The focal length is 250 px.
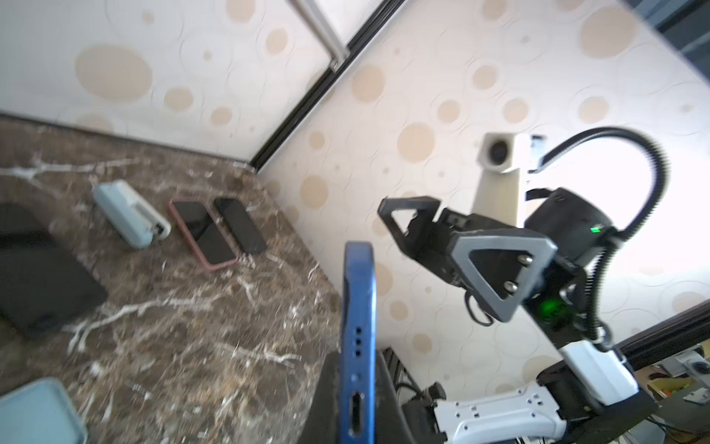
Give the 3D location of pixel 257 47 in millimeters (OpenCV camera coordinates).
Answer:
(-212, -369, 563)

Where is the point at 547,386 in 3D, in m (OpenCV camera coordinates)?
(0.336, 0.263, 0.424)

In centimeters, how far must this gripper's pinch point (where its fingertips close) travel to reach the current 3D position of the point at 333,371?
1.7

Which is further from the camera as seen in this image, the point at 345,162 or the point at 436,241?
the point at 345,162

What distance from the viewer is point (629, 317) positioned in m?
0.606

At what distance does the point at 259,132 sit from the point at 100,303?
600 millimetres

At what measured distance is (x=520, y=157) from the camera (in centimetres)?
21.4

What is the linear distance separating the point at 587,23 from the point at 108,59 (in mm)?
989

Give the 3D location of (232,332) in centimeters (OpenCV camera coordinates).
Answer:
(-19.8, 17.2, 41.3)

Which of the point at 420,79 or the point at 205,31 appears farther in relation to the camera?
the point at 420,79

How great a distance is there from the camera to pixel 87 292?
0.295 meters

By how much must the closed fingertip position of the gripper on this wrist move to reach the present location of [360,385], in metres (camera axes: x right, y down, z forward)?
(0.003, -0.013, -0.032)

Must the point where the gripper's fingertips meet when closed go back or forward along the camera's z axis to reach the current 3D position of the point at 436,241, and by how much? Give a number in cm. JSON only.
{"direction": "forward", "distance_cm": 17.5}

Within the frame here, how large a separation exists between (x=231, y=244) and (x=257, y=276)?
8.5 cm

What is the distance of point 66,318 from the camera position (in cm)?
26.9

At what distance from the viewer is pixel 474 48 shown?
0.656 metres

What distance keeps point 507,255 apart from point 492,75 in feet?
2.130

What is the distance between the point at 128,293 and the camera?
33.4 centimetres

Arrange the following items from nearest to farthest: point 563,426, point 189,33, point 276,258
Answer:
point 563,426
point 189,33
point 276,258

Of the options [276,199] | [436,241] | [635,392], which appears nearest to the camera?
[436,241]

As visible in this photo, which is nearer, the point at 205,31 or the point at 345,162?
the point at 205,31

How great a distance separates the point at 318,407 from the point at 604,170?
814mm

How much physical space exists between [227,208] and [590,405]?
73.4cm

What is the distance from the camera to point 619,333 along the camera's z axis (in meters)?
0.614

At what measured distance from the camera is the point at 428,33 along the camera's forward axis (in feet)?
2.258

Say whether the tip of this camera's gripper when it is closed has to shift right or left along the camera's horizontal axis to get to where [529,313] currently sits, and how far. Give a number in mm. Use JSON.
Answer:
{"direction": "right", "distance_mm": 206}

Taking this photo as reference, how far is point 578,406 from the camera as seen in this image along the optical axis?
38.6 centimetres
